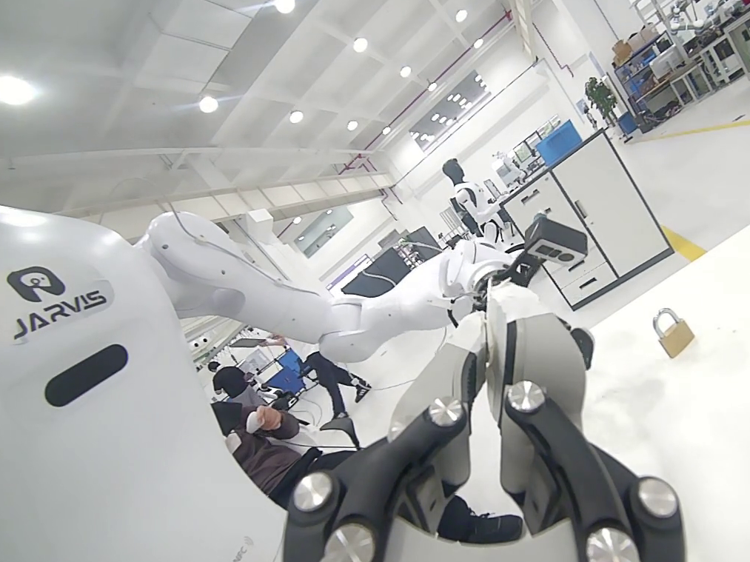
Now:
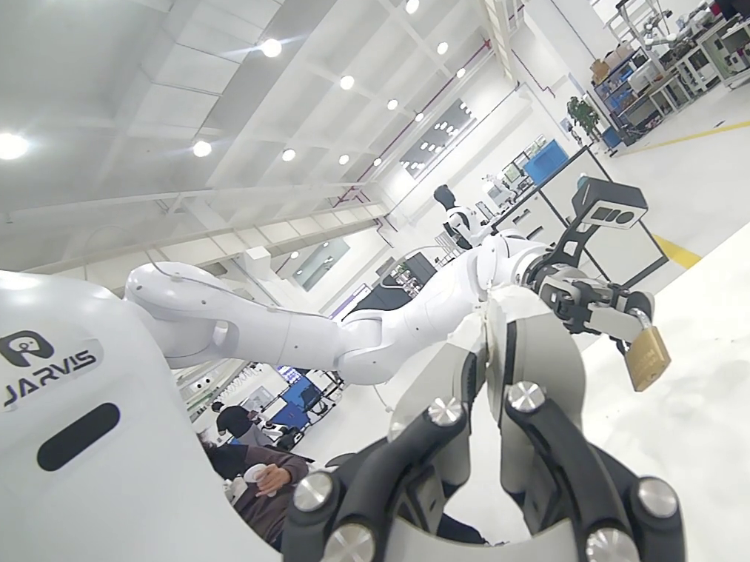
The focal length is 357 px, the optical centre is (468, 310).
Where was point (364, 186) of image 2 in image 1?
[371, 155]
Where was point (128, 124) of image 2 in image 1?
[134, 74]
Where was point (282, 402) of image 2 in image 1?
[278, 366]
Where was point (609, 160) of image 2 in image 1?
[624, 146]
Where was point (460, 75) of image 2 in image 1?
[478, 46]
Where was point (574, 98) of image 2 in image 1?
[592, 79]
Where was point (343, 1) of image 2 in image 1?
out of view
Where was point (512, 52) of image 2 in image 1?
[533, 26]
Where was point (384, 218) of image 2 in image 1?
[390, 189]
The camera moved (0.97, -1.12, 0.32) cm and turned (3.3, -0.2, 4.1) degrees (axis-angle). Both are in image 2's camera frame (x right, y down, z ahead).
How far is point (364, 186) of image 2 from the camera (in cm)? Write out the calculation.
Same point in image 1: (371, 155)
Lens distortion: small
With the camera's turn undone = (371, 155) rotated by (-3.3, 0.2, -4.1) degrees = (365, 186)
Shift in x = 365 − 364 = 1 px, too small to triangulate
Estimated depth ≈ 657.8 cm
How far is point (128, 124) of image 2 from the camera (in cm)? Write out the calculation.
Same point in image 1: (134, 74)
Lens distortion: too large to triangulate
Estimated depth ≈ 333.2 cm
